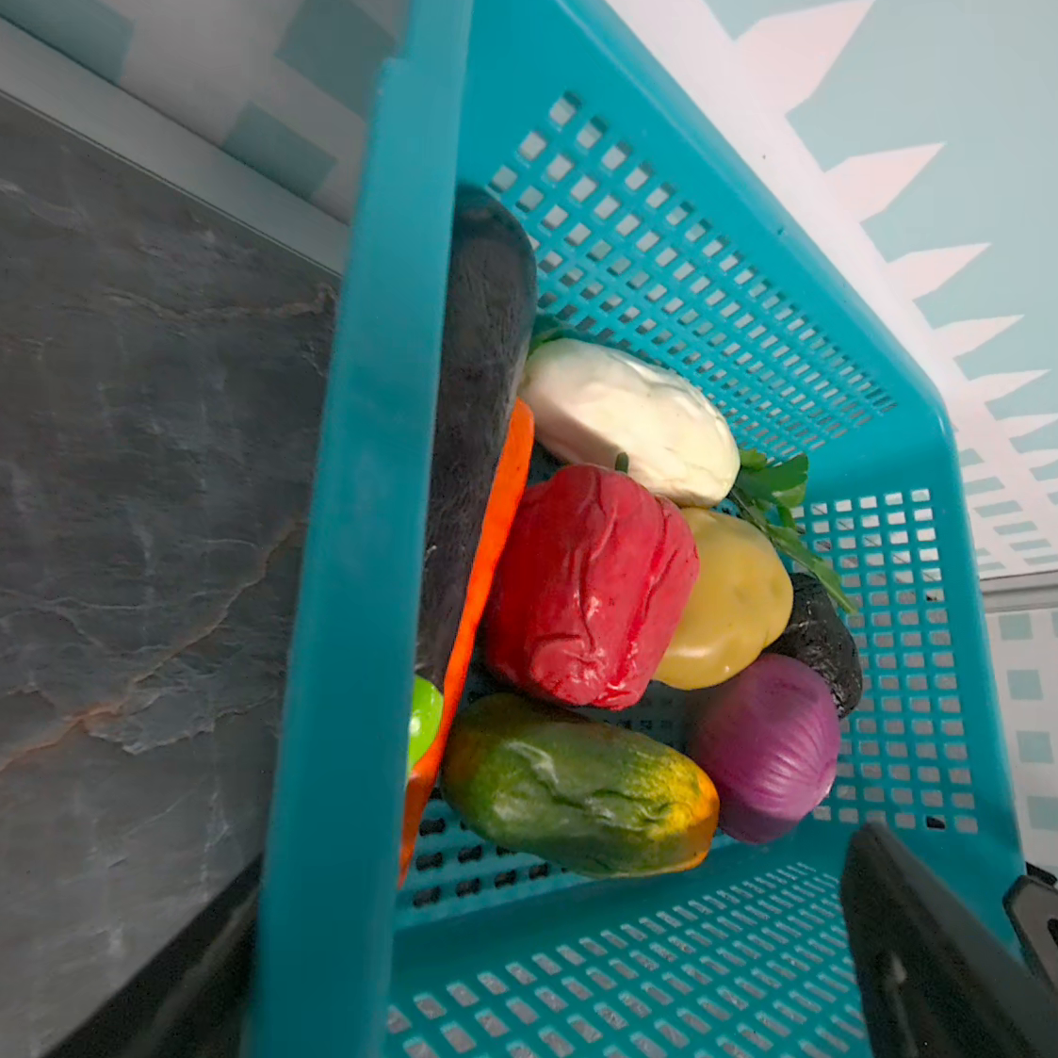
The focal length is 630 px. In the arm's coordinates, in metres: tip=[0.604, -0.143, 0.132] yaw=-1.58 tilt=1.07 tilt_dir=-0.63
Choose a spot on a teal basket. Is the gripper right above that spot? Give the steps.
Teal basket: pixel (519, 974)
Going straight down, the gripper lands at: (267, 812)
Error right in the image ≈ 0.066 m
Error up in the image ≈ -0.043 m
Image right, in the arm's axes = (cos(yaw), sin(yaw)) = (cos(-1.58), sin(-1.58)) = (-0.009, -1.000)
Image up, in the arm's axes = (-sin(yaw), cos(yaw)) = (1.000, -0.009)
Move = error right × image right + error up × image up = 0.066 × (-0.009, -1.000) + (-0.043) × (1.000, -0.009) = (-0.044, -0.066) m
Goal = tip + move = (0.604, -0.143) + (-0.044, -0.066) = (0.560, -0.209) m
Distance to move = √((-0.044)² + (-0.066)²) = 0.079 m
Lined up (within 0.02 m)? 0.079 ≥ 0.02, so no
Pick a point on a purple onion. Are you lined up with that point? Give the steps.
Purple onion: pixel (764, 723)
Going straight down, the gripper lands at: (267, 812)
Error right in the image ≈ 0.164 m
Error up in the image ≈ 0.021 m
Image right, in the arm's axes = (cos(yaw), sin(yaw)) = (cos(-1.58), sin(-1.58)) = (-0.009, -1.000)
Image up, in the arm's axes = (-sin(yaw), cos(yaw)) = (1.000, -0.009)
Move = error right × image right + error up × image up = 0.164 × (-0.009, -1.000) + 0.021 × (1.000, -0.009) = (0.020, -0.164) m
Goal = tip + move = (0.604, -0.143) + (0.020, -0.164) = (0.624, -0.307) m
Distance to move = √(0.020² + (-0.164)²) = 0.165 m
Lined up (within 0.02 m)? 0.165 ≥ 0.02, so no
